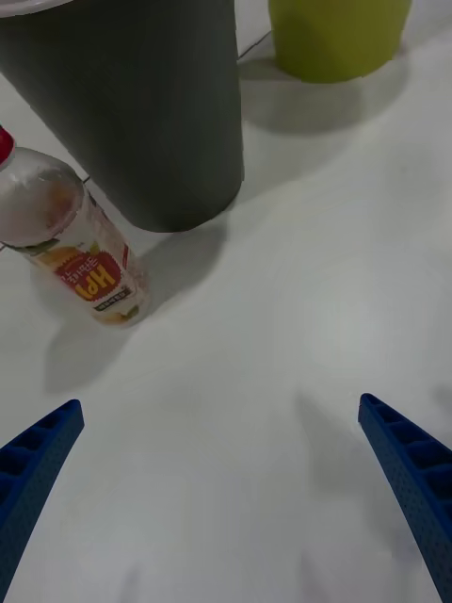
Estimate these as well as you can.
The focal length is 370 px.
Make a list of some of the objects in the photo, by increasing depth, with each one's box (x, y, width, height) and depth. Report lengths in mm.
clear plastic bottle: [0, 127, 149, 199], 232 mm
dark gray cup: [0, 0, 243, 232], 250 mm
yellow-green cup: [269, 0, 143, 83], 418 mm

